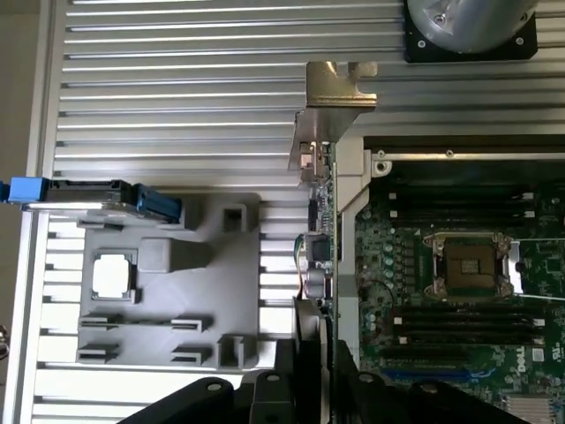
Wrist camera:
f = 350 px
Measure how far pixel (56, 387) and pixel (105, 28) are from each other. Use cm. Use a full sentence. As the crow flies, pixel (56, 387) to pixel (105, 28) is 47.7 centimeters.
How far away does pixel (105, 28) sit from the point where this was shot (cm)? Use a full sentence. Measured from the camera, pixel (105, 28) is 48.1 centimeters away.
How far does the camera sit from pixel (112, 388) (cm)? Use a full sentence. From the lens, pixel (112, 388) is about 41.8 centimeters away.
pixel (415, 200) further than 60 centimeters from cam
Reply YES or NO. NO
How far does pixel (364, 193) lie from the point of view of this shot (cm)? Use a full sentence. The distance from the camera to pixel (364, 193) is 26.9 centimeters.
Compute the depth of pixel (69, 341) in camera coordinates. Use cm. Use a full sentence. Relative to the camera, pixel (69, 341) sits at a depth of 42.7 centimeters.
